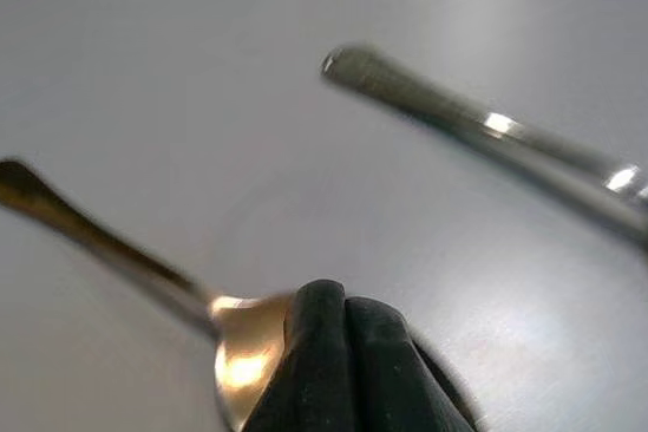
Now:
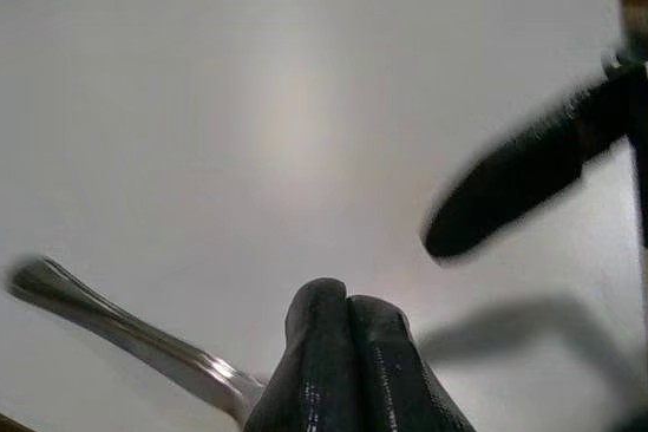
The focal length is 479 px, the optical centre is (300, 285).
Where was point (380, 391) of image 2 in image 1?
on the gripper
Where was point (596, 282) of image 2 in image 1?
out of view
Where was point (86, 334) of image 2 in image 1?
[423, 134]
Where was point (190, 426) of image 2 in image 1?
[583, 251]
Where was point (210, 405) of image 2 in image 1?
[608, 232]
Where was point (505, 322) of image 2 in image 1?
out of view
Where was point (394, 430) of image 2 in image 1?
on the gripper
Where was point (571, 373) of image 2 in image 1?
out of view
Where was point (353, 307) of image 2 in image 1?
on the gripper
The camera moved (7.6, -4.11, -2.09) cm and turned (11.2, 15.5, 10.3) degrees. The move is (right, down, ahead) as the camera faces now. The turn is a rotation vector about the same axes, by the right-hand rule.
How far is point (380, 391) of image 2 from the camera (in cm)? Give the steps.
Same point in image 1: it moves with the camera, so can't triangulate
Estimated depth ≈ 6.4 cm
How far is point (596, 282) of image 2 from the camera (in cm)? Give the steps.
Same point in image 1: out of view, so can't triangulate
Estimated depth ≈ 18.9 cm
